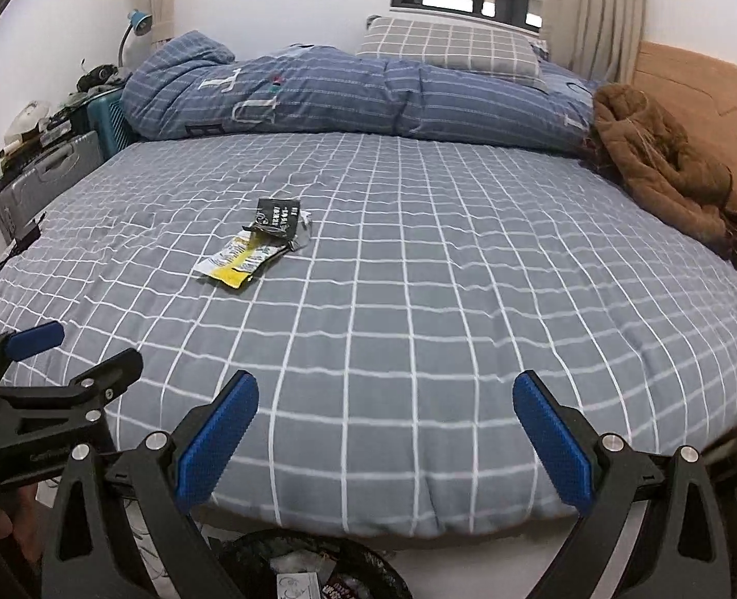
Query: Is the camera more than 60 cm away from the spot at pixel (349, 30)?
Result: Yep
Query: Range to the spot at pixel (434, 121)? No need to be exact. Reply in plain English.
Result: In camera coordinates, the spot at pixel (434, 121) has a depth of 74 cm.
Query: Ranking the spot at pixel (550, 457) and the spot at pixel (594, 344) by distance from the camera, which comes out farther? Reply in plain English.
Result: Of the spot at pixel (550, 457) and the spot at pixel (594, 344), the more distant from the viewpoint is the spot at pixel (594, 344).
